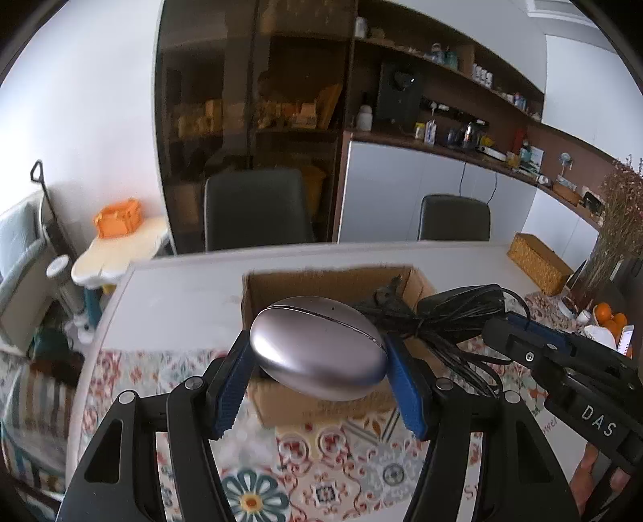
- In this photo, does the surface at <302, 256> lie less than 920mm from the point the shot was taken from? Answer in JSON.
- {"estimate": true}
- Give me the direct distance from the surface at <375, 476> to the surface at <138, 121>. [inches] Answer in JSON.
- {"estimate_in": 67.8}
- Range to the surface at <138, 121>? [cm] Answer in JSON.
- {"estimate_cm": 92.3}
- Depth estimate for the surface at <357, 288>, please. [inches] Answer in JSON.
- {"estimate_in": 13.1}
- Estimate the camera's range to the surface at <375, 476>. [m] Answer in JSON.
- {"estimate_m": 0.228}
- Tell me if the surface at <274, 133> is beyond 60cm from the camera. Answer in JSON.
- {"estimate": true}
